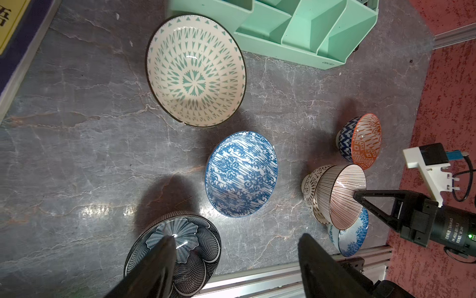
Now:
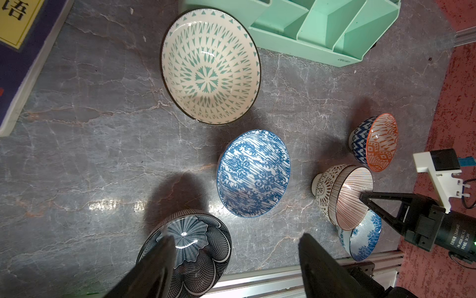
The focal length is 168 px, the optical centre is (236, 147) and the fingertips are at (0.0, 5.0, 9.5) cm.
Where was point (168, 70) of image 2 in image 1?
[154, 75]
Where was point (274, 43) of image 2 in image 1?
[260, 47]
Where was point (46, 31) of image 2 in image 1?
[30, 36]
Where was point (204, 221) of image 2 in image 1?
[194, 223]
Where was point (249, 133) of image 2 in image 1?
[236, 135]
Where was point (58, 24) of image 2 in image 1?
[42, 29]
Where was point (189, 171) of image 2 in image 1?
[179, 174]
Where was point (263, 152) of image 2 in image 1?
[252, 153]
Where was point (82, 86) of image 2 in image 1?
[68, 90]
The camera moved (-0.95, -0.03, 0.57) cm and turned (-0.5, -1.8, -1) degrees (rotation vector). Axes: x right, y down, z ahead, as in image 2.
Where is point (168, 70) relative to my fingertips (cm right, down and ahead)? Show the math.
Match in image 1: (154, 75)
Lens distortion: small
With the camera's turn undone = (154, 75) rotated by (0.5, 1.8, 1) degrees = (161, 73)
Disparity in x = 161 - 168 = -7 px, too small to triangulate
Depth ~ 17.5 cm
Right of the camera ~ -7.1 cm
Down from the camera ~ -7.5 cm
From the fingertips = (right, down, depth) - fingertips = (-7.1, -7.5, 17.5) - (0.0, 5.0, 9.5) = (-7.1, -12.5, 8.0) cm
Would the fingertips close on that exact spot? no
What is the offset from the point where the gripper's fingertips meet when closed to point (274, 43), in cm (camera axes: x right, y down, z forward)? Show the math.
Match in image 1: (260, 47)
Lens distortion: small
With the camera's turn undone = (260, 47) rotated by (0.5, 1.8, 1) degrees = (267, 45)
Disparity in x = 267 - 274 = -7 px, too small to triangulate
Depth ~ 25.7 cm
Right of the camera ~ 5.9 cm
Down from the camera ~ -15.1 cm
From the fingertips = (right, down, depth) - fingertips = (5.9, -15.1, 25.7) - (0.0, 5.0, 9.5) = (5.9, -20.1, 16.2) cm
Would the fingertips close on that exact spot? no
